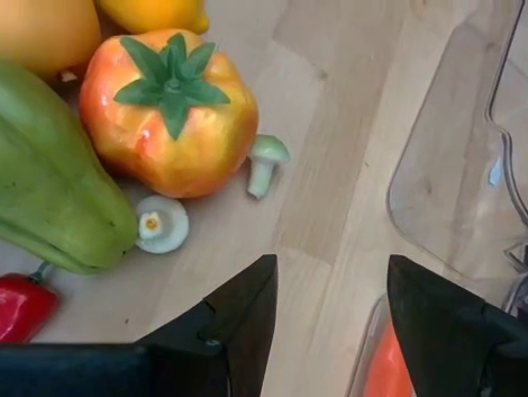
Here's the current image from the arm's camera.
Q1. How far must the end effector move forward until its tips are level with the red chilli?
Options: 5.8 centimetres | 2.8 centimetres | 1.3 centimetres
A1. 2.8 centimetres

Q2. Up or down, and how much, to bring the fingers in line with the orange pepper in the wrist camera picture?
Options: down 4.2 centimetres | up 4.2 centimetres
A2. up 4.2 centimetres

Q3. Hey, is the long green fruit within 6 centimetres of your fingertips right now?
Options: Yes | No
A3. No

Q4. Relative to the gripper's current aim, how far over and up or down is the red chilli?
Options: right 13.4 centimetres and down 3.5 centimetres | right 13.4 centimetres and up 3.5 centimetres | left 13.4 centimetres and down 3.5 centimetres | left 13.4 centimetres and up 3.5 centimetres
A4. left 13.4 centimetres and down 3.5 centimetres

